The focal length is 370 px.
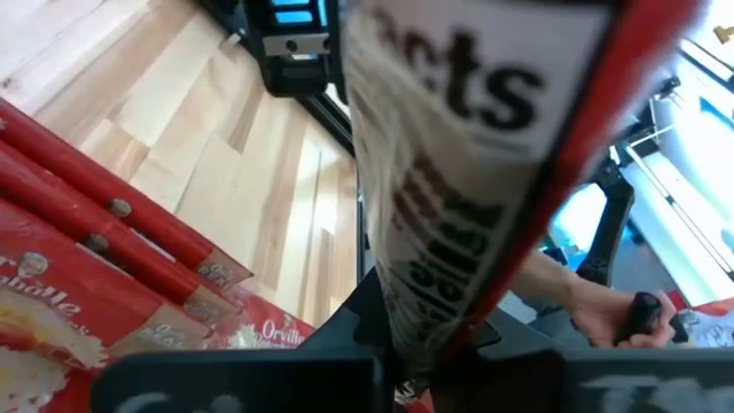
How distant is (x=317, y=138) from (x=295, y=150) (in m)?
0.113

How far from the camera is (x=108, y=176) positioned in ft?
0.693

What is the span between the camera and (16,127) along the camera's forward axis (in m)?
0.182

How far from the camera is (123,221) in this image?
21.4 centimetres

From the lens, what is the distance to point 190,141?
0.480m

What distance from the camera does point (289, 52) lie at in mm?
199

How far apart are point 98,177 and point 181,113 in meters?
0.325

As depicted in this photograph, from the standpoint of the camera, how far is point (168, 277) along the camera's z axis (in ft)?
0.727

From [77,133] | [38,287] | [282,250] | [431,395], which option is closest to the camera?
[431,395]

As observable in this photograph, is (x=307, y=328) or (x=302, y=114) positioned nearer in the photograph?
(x=307, y=328)

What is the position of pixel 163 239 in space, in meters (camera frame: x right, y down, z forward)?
(-0.131, 0.018, 0.233)

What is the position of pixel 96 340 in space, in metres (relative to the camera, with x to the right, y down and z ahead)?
(-0.147, 0.070, 0.198)

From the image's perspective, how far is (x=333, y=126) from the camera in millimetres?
832

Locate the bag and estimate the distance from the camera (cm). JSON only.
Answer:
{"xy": [482, 161], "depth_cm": 4.1}

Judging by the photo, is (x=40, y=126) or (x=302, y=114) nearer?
(x=40, y=126)

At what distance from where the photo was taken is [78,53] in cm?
40.4

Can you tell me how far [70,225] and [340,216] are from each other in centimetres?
52.9

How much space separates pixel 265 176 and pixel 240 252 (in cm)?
16.0
